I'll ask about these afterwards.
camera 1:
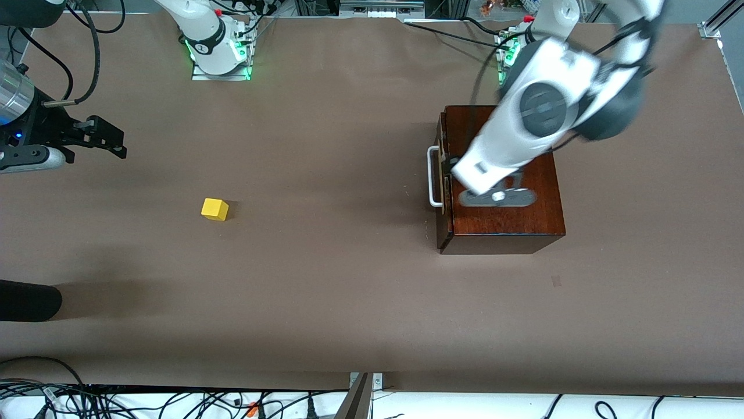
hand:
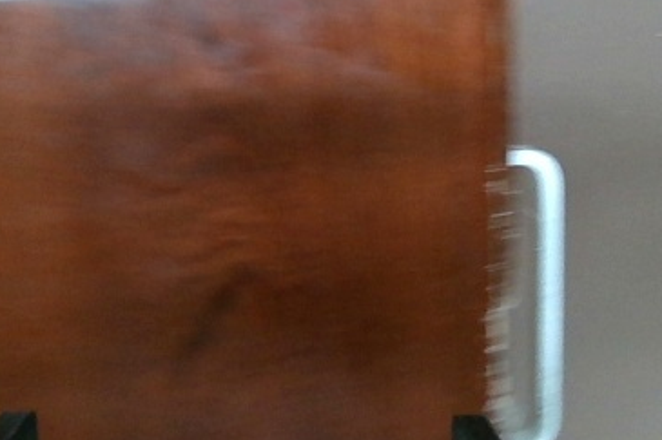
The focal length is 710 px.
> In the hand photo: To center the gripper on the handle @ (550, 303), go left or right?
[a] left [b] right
b
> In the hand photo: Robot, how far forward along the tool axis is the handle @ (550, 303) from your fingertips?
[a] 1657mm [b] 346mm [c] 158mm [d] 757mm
b
